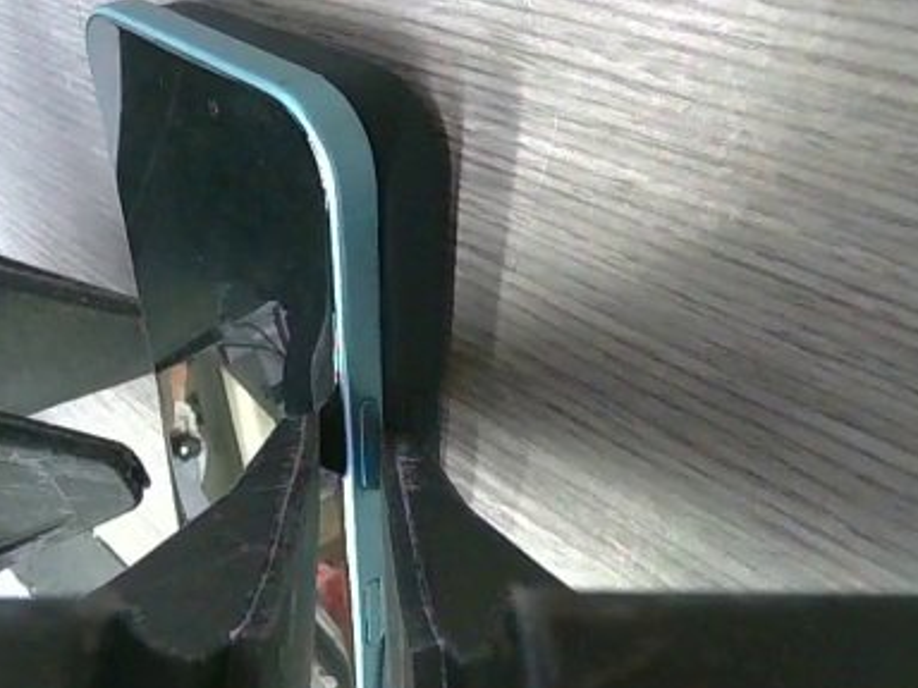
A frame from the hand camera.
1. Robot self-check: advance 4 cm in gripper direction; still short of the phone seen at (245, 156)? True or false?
false
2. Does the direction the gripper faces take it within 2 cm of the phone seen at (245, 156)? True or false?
false
